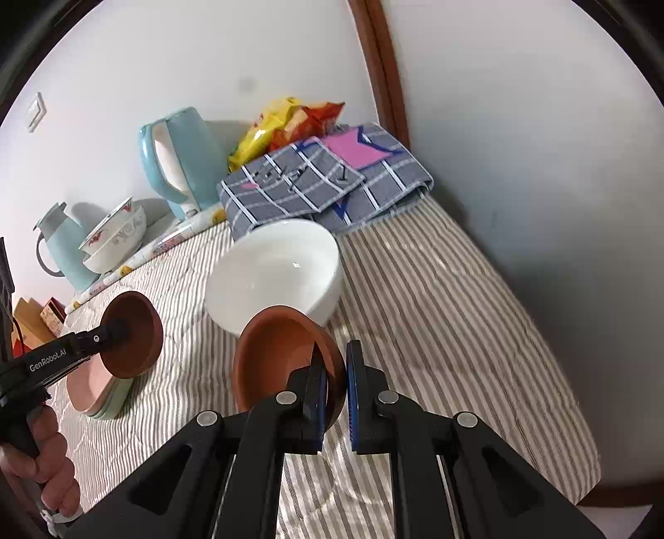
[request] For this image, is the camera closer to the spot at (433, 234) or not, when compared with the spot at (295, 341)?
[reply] No
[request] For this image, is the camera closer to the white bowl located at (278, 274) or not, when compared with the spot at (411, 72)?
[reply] Yes
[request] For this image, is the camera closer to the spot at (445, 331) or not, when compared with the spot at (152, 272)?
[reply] Yes
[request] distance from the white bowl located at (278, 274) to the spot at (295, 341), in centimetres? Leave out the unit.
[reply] 13.2
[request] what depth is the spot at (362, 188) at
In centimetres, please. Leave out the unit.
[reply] 30.9
